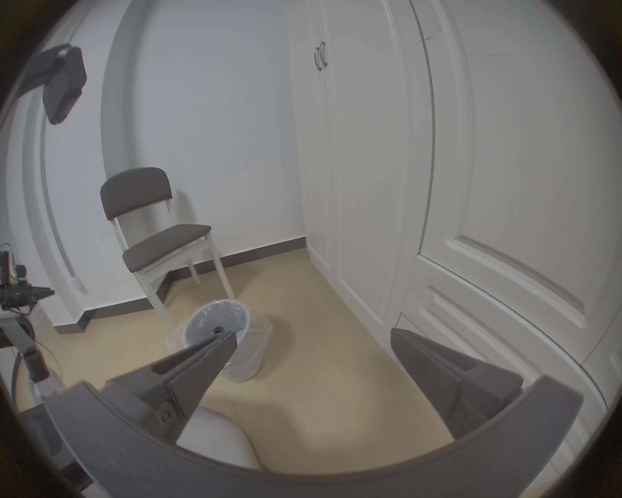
checking depth order, the spot at <164, 194> or the spot at <271, 143> nearer the camera?
A: the spot at <271, 143>
B: the spot at <164, 194>
Answer:
B
camera to the spot at <338, 313> distance pls
A: 30.1 inches
B: 19.9 inches
Answer:
A
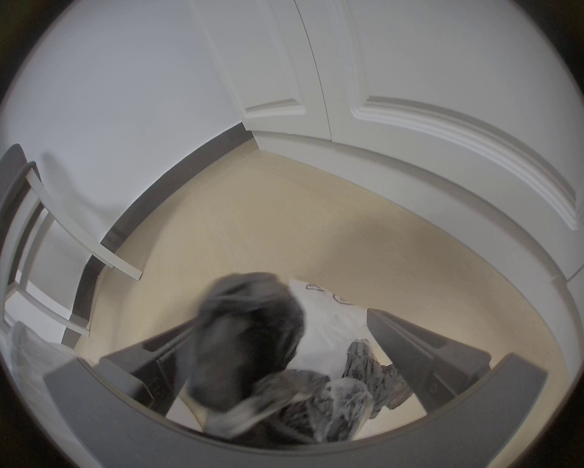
checking depth order, the spot at <227, 258> or the spot at <396, 155> nearer the camera?
A: the spot at <396, 155>
B: the spot at <227, 258>
Answer:
A
camera to the spot at <280, 210> distance pls
A: 12.0 inches
B: 8.5 inches
C: 23.8 inches
D: 16.9 inches
Answer:
A
